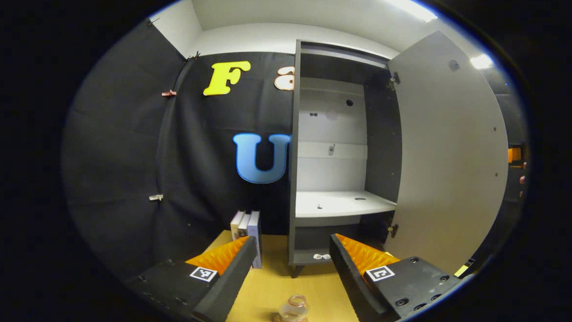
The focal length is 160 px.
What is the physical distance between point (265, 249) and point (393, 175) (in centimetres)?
66.9

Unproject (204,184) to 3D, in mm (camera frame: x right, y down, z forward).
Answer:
(-461, 148, 793)

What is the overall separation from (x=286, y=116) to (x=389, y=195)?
0.665 m

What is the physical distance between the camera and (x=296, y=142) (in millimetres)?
383

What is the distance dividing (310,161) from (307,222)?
313 millimetres

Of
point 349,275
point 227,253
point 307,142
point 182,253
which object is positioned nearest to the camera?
point 349,275

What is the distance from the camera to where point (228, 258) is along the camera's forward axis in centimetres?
9.5

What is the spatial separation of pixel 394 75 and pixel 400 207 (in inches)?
20.56

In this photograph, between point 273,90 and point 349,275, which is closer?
point 349,275

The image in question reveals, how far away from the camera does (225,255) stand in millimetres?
99

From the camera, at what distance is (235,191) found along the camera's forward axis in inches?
31.64

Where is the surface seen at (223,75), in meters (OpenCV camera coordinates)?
(-0.399, -0.616, 0.798)

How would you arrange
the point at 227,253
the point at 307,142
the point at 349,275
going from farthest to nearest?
the point at 307,142 > the point at 227,253 > the point at 349,275

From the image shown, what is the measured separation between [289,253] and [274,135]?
631 millimetres

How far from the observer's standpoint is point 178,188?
0.770 meters

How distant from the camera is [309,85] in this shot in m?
0.649

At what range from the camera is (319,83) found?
2.131 ft

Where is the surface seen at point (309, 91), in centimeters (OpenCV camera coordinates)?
(10.5, -36.7, 65.0)

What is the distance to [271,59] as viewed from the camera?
0.852 meters

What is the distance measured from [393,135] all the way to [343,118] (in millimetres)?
259

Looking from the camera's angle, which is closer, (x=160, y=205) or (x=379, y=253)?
(x=379, y=253)

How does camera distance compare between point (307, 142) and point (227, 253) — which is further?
point (307, 142)

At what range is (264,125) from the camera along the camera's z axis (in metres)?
0.812
